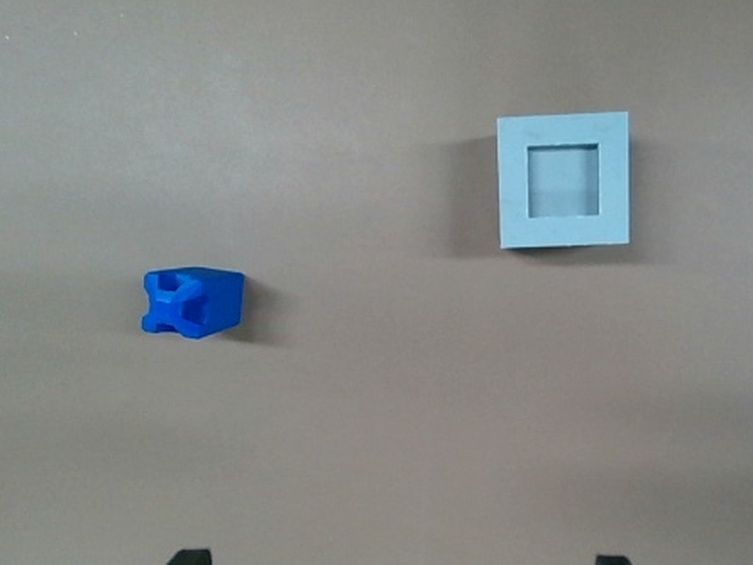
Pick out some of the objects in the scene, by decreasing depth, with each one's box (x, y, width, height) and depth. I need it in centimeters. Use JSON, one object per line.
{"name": "blue plastic block", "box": [142, 267, 103, 71], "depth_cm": 47.1}
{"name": "blue plastic block", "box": [497, 112, 132, 137], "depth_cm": 46.2}

